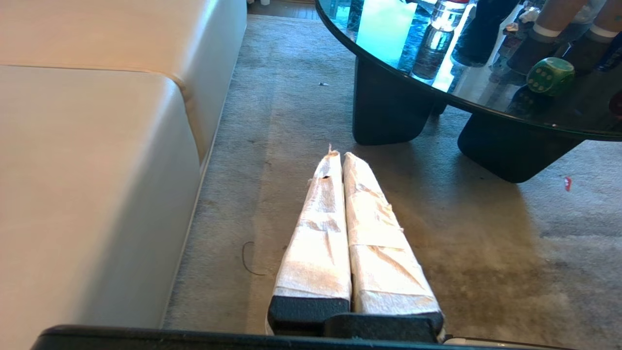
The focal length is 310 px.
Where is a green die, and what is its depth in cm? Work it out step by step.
Position in the image: (550, 75)
Edges: (541, 95), (559, 58)
Apparent size = √((559 − 541)² + (95 − 58)²) = 41 px
Real size ≈ 6.7 cm
Distance = focal length × real size ÷ apparent size = 310 × 6.7 ÷ 41 = 50.7 cm
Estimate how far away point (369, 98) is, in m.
0.911
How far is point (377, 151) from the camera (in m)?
1.063
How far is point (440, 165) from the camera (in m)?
1.046
